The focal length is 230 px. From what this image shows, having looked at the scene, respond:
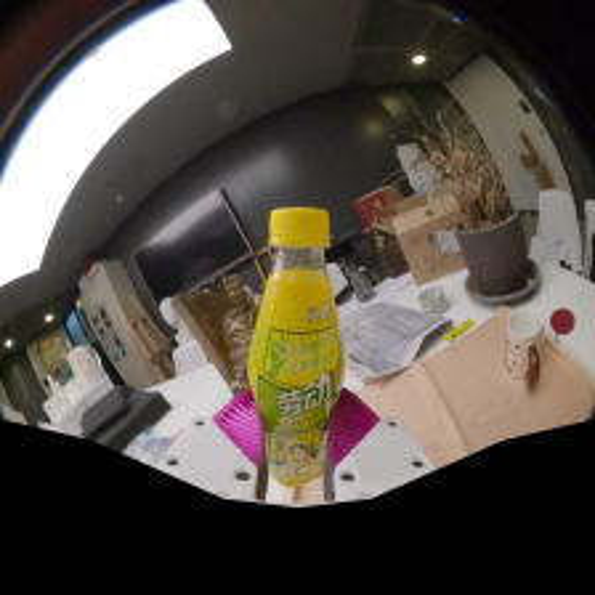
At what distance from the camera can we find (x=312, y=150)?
2.230 m

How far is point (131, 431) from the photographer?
0.644 m

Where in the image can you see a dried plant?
(495, 253)

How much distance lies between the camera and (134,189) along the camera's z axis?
6.707ft

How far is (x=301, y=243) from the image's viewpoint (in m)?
0.096

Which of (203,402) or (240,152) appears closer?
(203,402)

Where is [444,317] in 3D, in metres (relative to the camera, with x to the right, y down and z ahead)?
(0.375, 0.053, 0.506)

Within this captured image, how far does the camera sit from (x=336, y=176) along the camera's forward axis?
2.292 m

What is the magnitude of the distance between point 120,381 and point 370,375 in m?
4.444

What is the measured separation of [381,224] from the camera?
82.9 cm

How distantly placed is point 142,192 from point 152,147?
0.879 meters

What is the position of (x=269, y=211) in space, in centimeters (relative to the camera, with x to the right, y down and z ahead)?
(-30.9, -93.6, 241.5)

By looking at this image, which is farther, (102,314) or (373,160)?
(102,314)

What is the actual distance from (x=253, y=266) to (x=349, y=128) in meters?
2.012

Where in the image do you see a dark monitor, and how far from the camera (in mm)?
[192, 253], 2486 mm

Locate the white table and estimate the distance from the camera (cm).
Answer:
(192, 405), 84.2 cm

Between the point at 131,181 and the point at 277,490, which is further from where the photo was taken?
the point at 131,181

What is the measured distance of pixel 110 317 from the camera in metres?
2.411

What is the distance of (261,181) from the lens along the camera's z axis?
7.688ft

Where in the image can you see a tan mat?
(492,378)

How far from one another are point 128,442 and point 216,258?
2.160 meters

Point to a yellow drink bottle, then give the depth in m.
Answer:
(298, 346), 0.099 m
